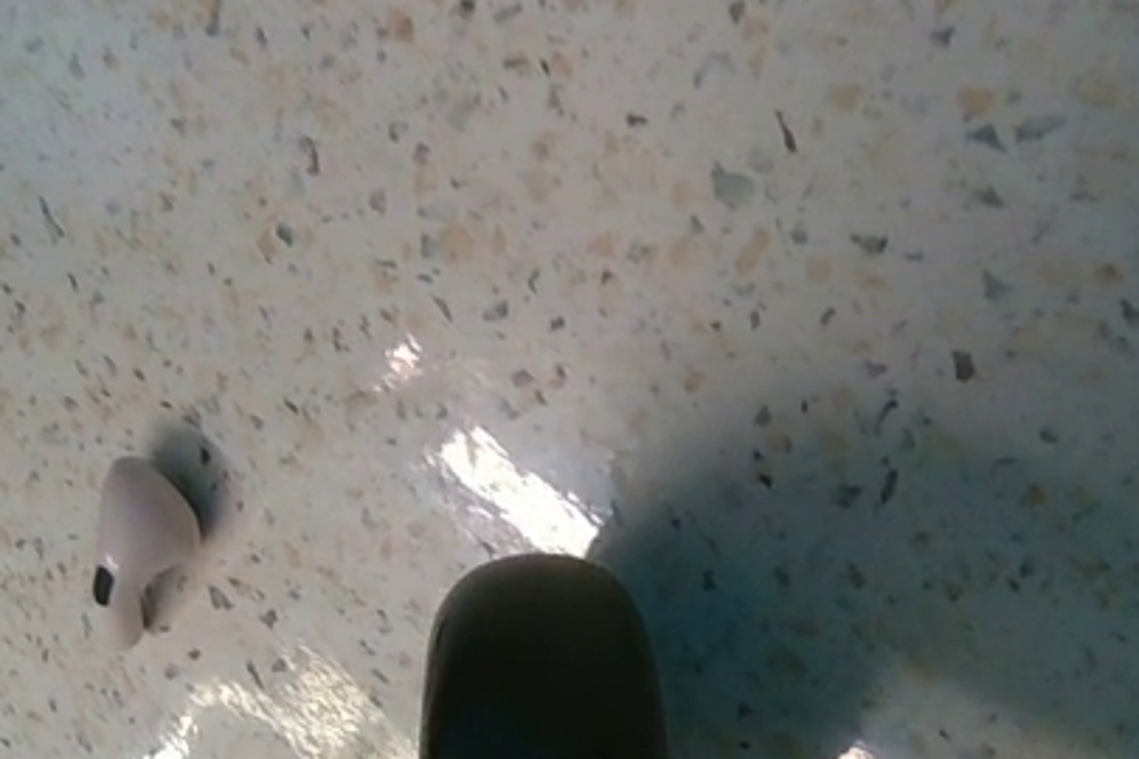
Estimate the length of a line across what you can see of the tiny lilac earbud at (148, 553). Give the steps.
Real size ≈ 1.1 cm
Opposite edges: (99, 549), (186, 557)
Size in the image = sqrt((186 - 99)^2 + (557 - 549)^2) = 87 px
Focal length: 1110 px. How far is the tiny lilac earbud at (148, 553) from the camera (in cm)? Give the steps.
Distance = focal length * real size / size in the image = 1110 * 1.1 / 87 = 14.0 cm
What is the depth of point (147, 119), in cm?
14.4
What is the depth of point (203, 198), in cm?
14.2
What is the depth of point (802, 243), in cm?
10.4
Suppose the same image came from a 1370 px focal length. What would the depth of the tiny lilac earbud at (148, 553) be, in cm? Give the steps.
Distance = focal length * real size / size in the image = 1370 * 1.1 / 87 = 17.3 cm
